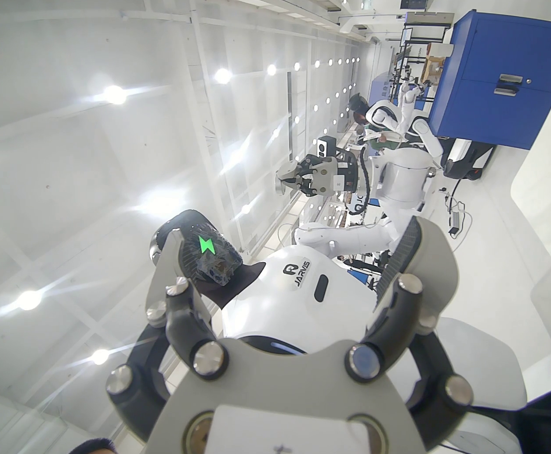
How far is the surface at (433,261) located from the surface at (124,264) in m?
4.19 metres.
How much distance separates the camera from the surface at (466,196) in m?
2.13 metres.
So how far away from us is the surface at (363,165) in this picture in m?
0.39 metres.
Need the closer of the surface at (304,350) and the surface at (433,261) to the camera.
The surface at (433,261).
The surface at (328,16) — depth in m?
6.27 metres.
camera to the surface at (197,59) distance pls
Report lengths in m.
3.55 metres.
The surface at (124,264) — depth in m?
3.41 metres.
